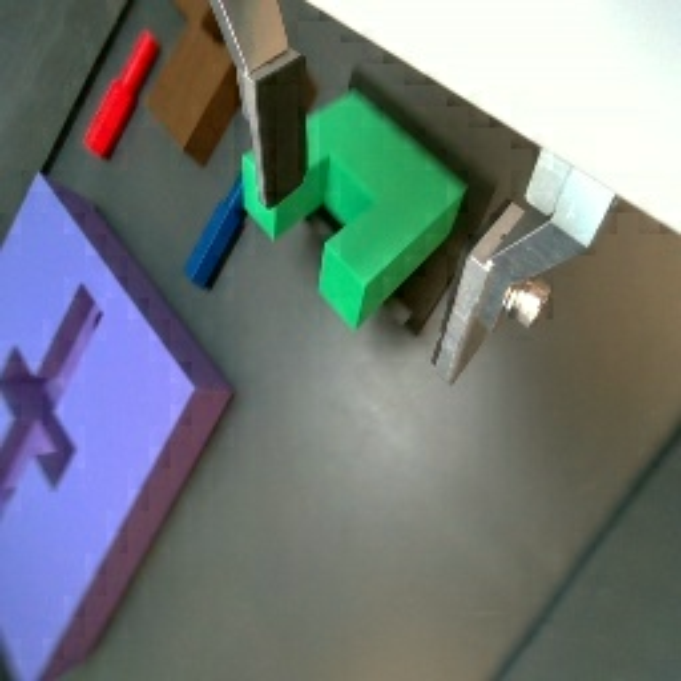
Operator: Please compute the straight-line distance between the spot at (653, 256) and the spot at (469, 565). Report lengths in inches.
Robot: 7.3 in
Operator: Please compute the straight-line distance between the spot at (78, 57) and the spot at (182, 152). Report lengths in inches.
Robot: 5.9 in
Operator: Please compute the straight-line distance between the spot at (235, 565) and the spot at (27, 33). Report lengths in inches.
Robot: 16.7 in
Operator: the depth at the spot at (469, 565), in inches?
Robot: 10.8 in
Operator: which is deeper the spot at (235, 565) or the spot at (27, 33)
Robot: the spot at (27, 33)
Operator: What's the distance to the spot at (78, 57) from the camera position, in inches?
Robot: 16.5 in
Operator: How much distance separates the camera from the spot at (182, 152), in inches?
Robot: 15.2 in
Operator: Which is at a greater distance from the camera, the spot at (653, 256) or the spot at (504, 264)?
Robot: the spot at (653, 256)
